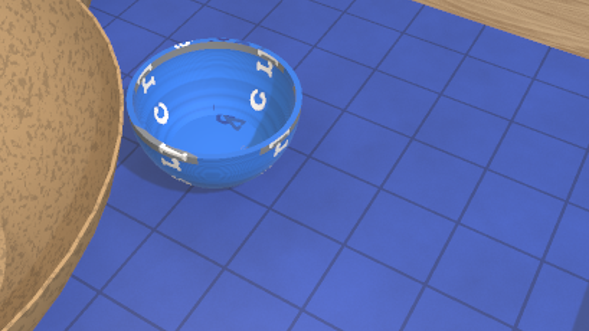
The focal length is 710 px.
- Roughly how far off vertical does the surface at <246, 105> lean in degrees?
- Roughly 35 degrees.
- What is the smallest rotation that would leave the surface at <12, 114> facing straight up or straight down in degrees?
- Roughly 50 degrees.
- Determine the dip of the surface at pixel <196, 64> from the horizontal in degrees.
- Roughly 79 degrees.
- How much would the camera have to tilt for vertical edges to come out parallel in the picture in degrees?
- Roughly 49 degrees.
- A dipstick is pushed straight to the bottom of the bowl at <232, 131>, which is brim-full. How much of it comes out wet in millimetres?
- Roughly 38 mm.
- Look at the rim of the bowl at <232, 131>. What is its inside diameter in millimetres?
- Roughly 77 mm.
